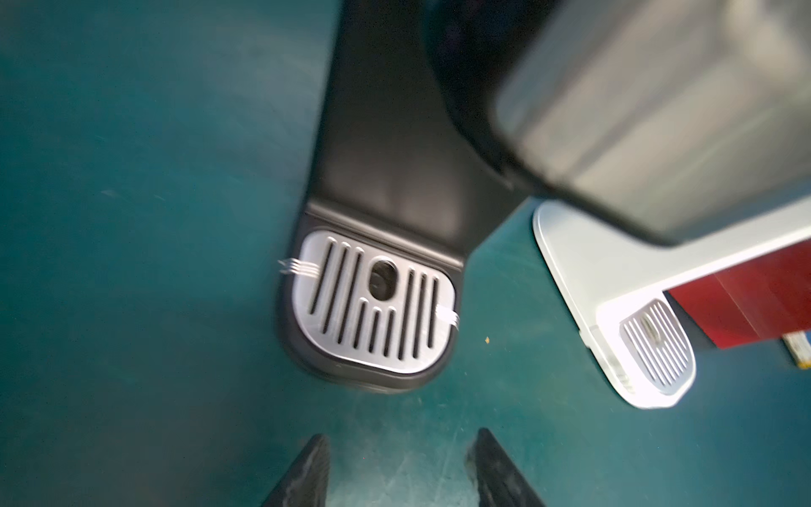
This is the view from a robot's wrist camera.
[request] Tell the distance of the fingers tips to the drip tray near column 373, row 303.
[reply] 8.2 cm
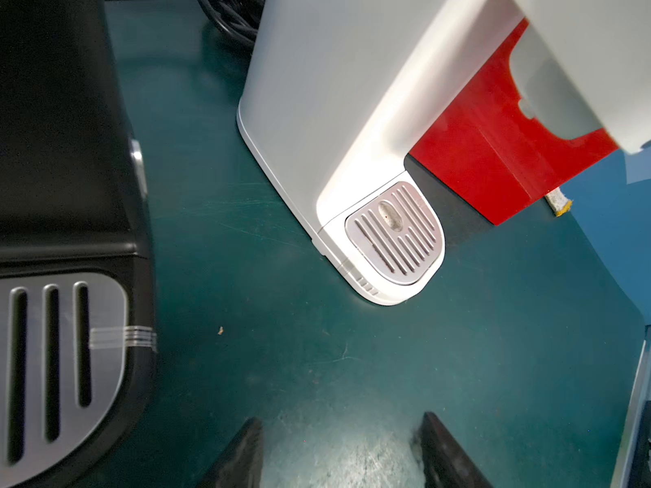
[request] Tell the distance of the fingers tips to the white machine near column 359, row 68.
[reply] 13.2 cm
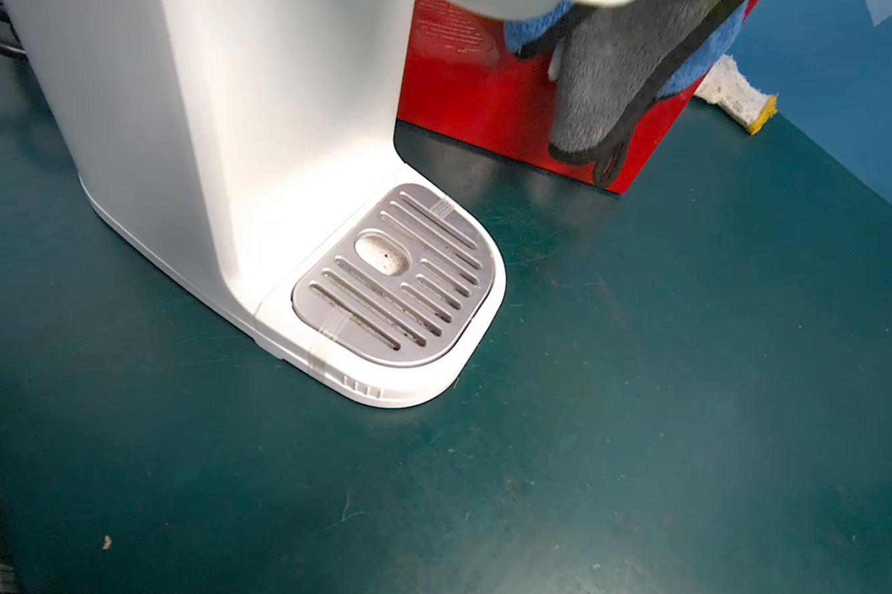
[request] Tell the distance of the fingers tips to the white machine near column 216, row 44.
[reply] 13.2 cm
